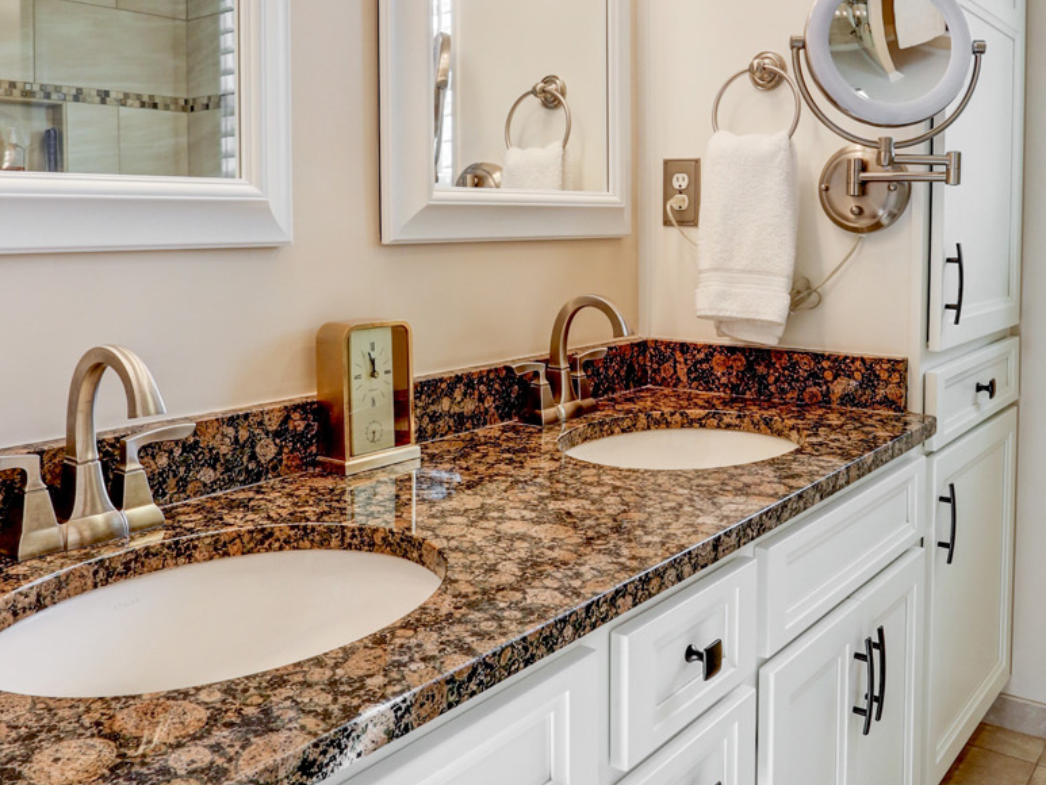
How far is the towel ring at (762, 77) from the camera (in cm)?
186.9
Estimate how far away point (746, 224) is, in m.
1.812
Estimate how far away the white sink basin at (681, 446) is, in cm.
167.4
